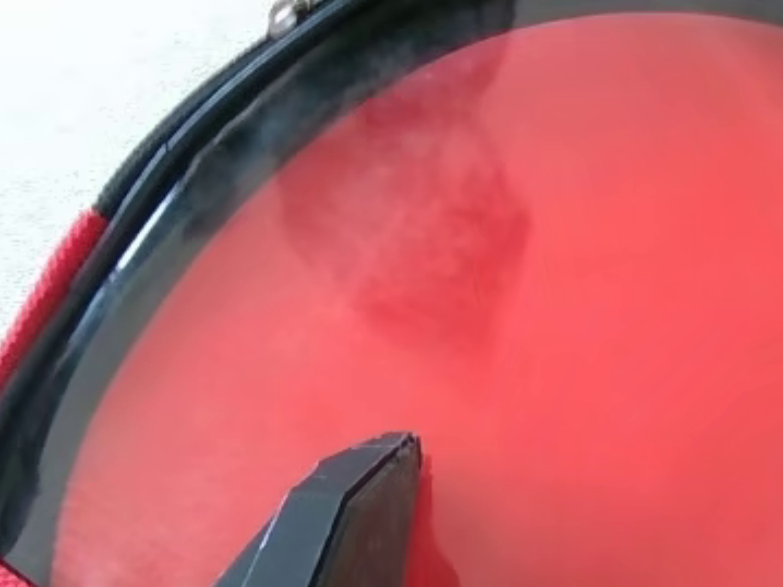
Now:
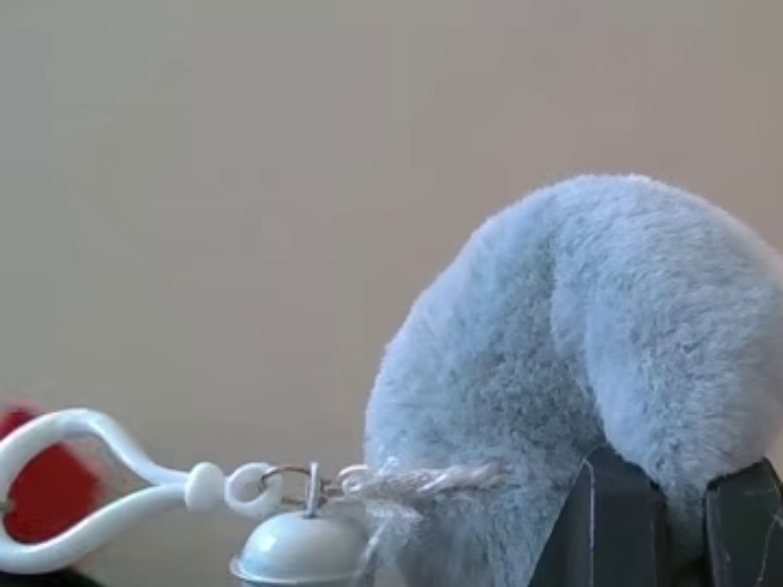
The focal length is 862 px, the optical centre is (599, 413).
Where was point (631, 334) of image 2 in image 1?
out of view
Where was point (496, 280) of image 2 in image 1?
out of view
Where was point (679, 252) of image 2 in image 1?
out of view
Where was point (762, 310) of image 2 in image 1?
out of view
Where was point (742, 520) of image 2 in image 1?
on the gripper
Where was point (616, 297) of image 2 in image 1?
out of view
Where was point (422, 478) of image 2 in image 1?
out of view
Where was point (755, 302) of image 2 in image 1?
out of view
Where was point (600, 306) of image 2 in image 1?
out of view
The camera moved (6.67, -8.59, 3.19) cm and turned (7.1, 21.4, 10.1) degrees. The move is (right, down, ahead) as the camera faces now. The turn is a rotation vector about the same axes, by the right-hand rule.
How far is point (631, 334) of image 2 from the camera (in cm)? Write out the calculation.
Same point in image 1: out of view, so can't triangulate
Depth ≈ 12.6 cm
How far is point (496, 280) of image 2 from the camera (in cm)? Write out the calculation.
Same point in image 1: out of view, so can't triangulate
Depth ≈ 14.3 cm
